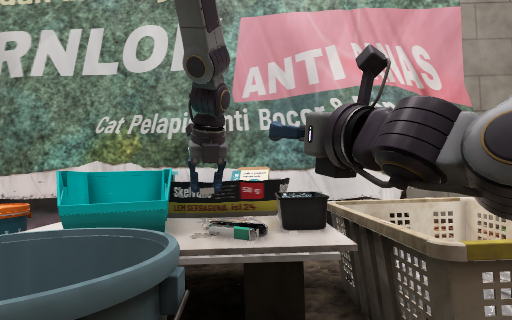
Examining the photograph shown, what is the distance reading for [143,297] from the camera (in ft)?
0.650

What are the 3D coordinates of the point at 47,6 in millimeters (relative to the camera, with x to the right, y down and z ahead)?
(-786, -579, 1254)

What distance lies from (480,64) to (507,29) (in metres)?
0.248

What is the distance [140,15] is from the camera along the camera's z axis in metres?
1.238

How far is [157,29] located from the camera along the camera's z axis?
1227 millimetres

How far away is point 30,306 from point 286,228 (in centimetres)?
45.9

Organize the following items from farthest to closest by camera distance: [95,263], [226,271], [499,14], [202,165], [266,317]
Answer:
[499,14] → [202,165] → [226,271] → [266,317] → [95,263]

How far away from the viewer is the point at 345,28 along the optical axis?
1.146 m

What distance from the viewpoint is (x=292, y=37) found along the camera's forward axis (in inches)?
45.36

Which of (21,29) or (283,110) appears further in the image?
(21,29)

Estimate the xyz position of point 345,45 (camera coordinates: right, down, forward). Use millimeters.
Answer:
(306, -391, 1137)

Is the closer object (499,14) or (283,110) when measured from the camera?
(283,110)

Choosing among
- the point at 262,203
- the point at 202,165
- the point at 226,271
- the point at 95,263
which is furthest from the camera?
the point at 202,165

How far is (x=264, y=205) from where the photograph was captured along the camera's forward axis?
78.2 centimetres

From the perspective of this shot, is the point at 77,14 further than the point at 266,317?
Yes

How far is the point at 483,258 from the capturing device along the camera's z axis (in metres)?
0.349

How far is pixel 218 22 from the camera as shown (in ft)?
1.856

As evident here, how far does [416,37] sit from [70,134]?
127.0cm

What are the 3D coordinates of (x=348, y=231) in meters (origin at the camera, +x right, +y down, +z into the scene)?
(0.200, 0.155, 0.719)

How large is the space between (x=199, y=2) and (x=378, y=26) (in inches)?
33.14

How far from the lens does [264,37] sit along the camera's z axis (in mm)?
1176

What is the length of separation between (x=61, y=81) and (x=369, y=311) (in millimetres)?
1238

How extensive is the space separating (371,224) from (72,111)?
3.671 ft
